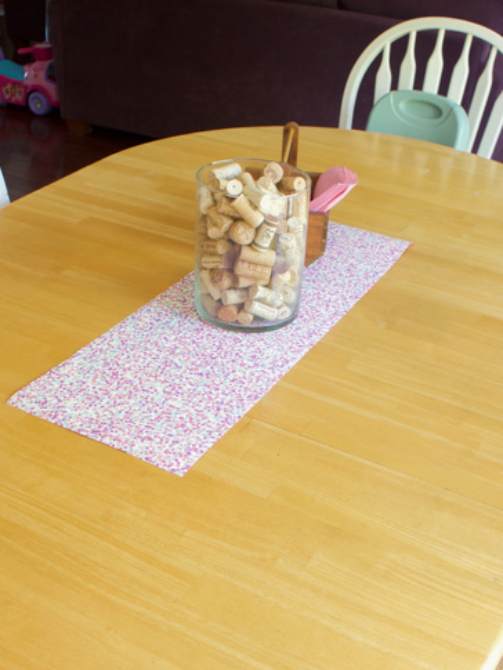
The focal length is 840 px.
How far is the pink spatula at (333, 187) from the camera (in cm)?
134.0
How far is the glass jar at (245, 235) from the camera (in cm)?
108.6
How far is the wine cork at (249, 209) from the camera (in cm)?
104.2
